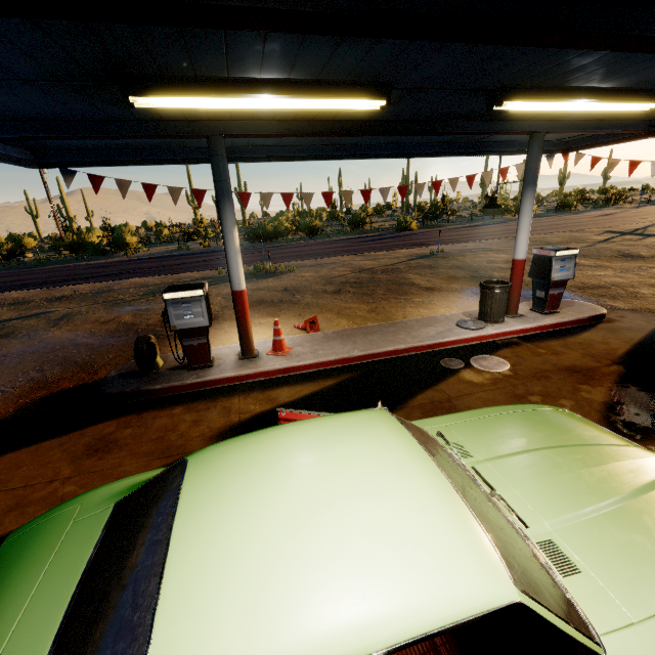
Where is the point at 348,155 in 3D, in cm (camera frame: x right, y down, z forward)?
(51, -420, 797)

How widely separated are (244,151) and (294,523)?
7834 mm

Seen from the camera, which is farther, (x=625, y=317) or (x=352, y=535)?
(x=625, y=317)

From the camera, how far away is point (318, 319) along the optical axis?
8891 millimetres

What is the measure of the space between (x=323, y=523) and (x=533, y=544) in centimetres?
126

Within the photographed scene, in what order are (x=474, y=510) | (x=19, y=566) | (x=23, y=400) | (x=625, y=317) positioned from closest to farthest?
(x=474, y=510), (x=19, y=566), (x=23, y=400), (x=625, y=317)

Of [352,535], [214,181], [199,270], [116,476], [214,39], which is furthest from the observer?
[199,270]

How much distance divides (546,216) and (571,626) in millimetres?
38633

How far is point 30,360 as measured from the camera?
7477mm

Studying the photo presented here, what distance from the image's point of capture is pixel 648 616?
1601mm

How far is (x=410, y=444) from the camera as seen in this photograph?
86.0 inches

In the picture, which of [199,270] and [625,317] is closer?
[625,317]

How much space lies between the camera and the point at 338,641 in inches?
48.1

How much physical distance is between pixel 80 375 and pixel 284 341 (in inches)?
167

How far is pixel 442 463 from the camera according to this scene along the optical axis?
7.23ft

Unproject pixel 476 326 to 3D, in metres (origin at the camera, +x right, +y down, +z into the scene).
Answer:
(3.30, -0.01, 7.26)

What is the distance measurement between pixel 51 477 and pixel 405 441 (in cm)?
448

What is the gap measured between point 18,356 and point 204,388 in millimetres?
5426

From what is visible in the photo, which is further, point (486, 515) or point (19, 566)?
point (19, 566)

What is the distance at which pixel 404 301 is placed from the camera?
1001 centimetres

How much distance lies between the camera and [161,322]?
937cm

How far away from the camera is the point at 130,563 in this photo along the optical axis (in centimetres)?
164

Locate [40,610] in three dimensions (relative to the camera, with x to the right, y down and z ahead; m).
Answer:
(-1.49, 1.47, 1.70)
